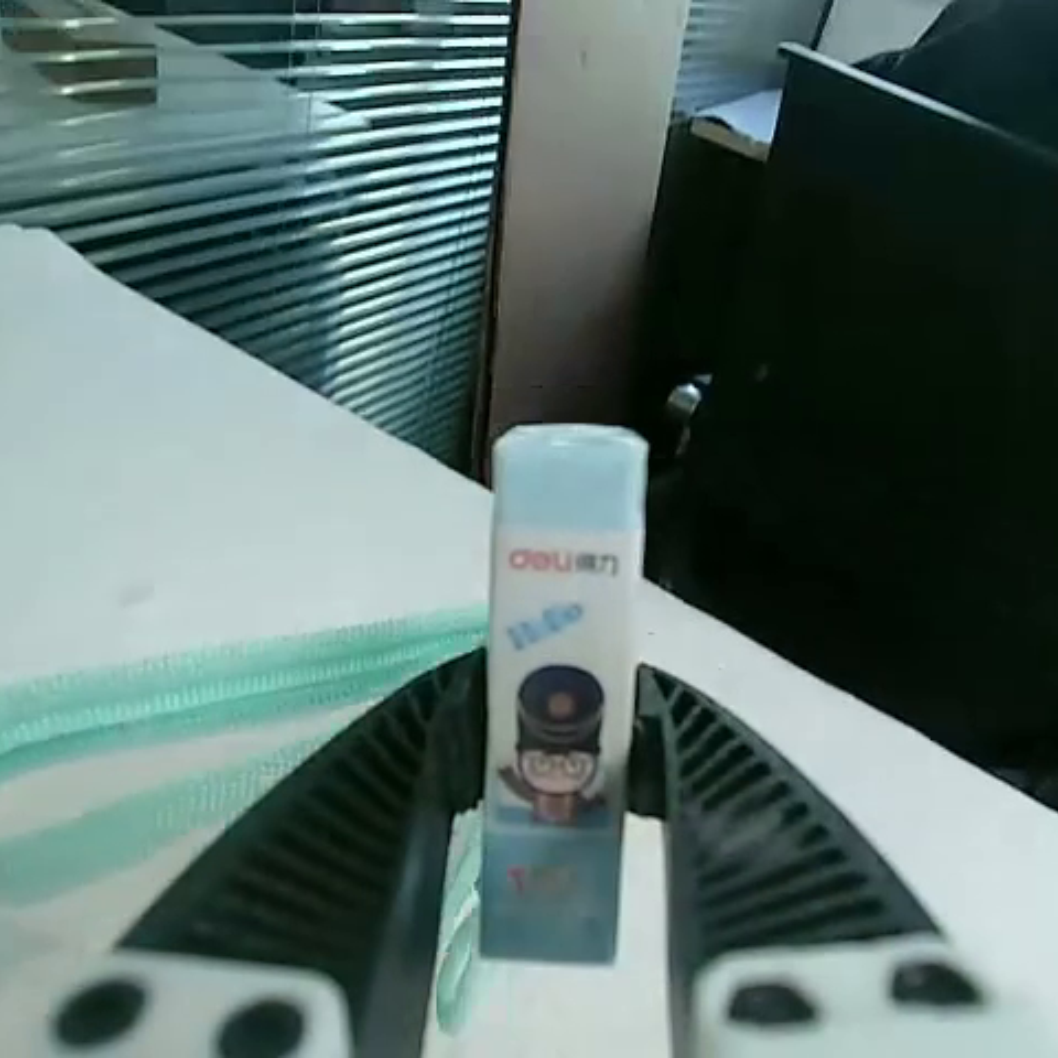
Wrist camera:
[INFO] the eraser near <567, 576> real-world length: 69 millimeters
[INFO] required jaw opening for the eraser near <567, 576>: 18 millimeters
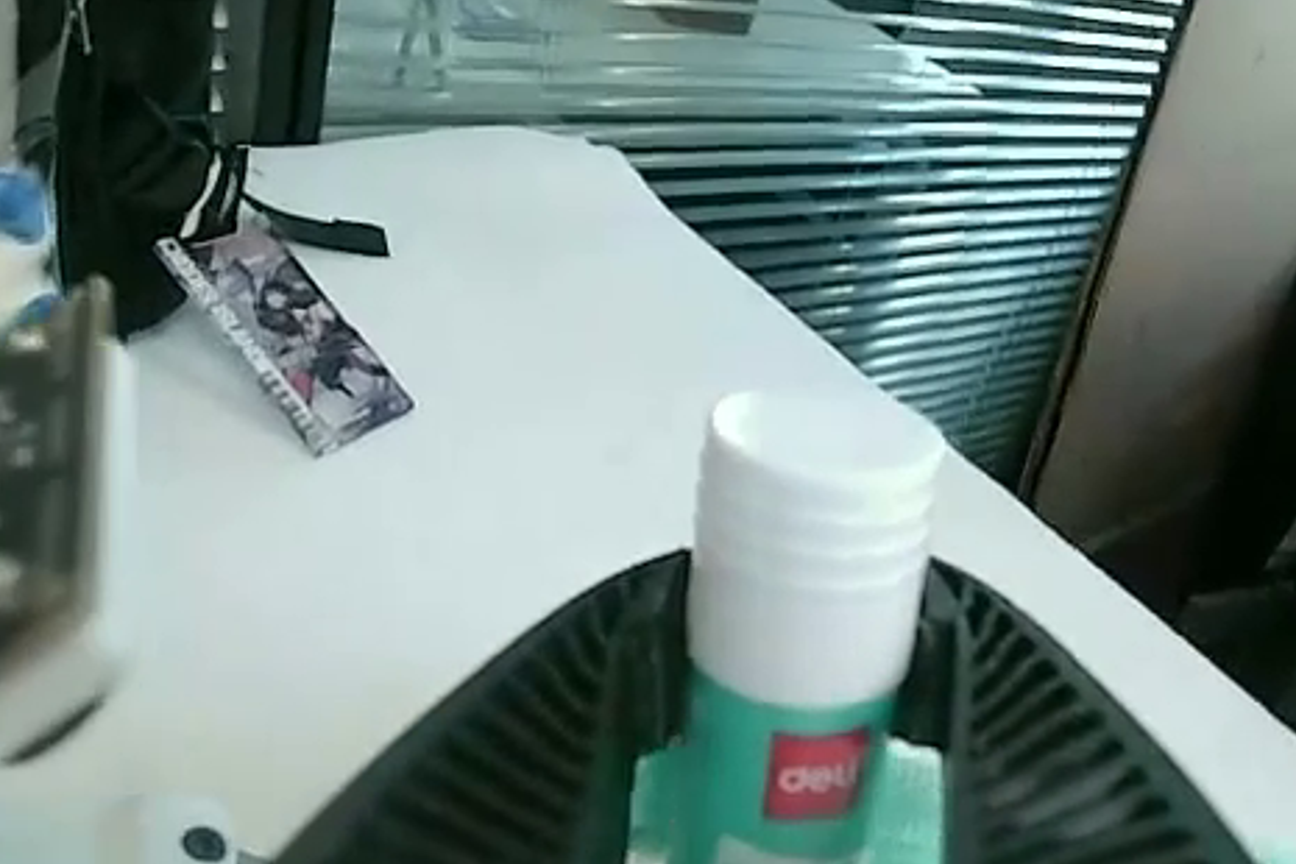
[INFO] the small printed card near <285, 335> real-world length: 92 millimeters
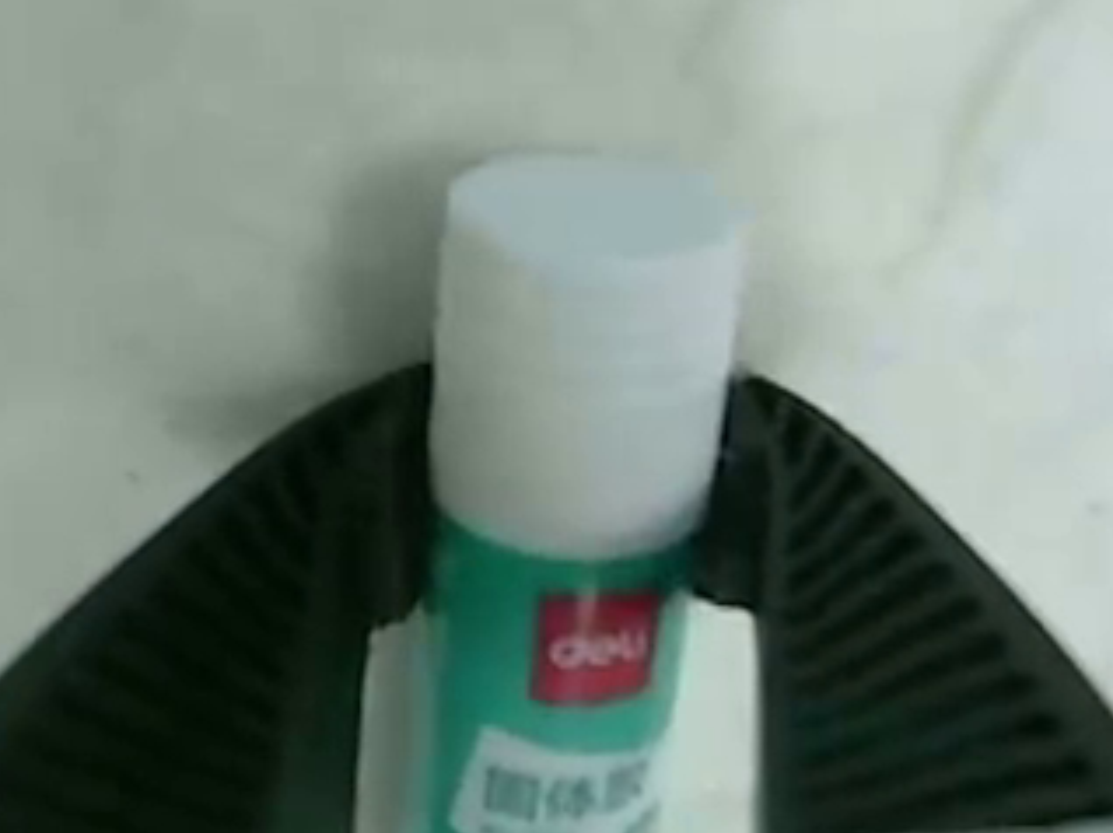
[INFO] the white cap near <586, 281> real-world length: 32 millimeters
